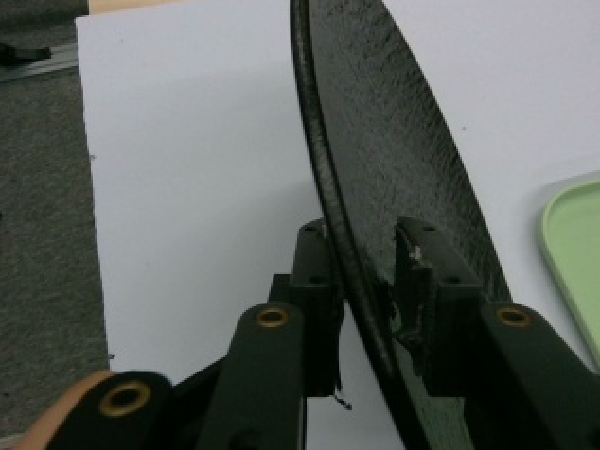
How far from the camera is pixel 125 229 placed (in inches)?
9.99

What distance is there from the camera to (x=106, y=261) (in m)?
0.245

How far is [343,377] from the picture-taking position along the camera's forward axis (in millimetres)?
217

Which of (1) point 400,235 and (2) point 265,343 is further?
(1) point 400,235

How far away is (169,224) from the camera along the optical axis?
254mm

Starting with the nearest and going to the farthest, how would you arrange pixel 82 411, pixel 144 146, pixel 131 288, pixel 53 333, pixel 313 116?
pixel 82 411
pixel 313 116
pixel 131 288
pixel 144 146
pixel 53 333

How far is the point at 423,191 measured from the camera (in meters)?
0.169

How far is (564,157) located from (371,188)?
0.234m

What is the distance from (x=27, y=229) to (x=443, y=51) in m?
1.015

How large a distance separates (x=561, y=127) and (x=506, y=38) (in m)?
0.088

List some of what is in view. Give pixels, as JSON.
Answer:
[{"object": "plate", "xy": [387, 140]}]

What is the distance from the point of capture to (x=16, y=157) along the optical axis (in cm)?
106.4

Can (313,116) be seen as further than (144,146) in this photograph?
No

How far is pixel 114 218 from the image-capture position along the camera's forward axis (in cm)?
25.6

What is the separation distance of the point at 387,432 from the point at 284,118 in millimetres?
204

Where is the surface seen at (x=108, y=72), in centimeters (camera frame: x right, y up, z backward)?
(-13.5, 10.9, -30.3)

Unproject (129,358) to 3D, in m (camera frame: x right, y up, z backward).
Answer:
(-0.089, -0.071, -0.225)

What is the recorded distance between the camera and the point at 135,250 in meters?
0.248
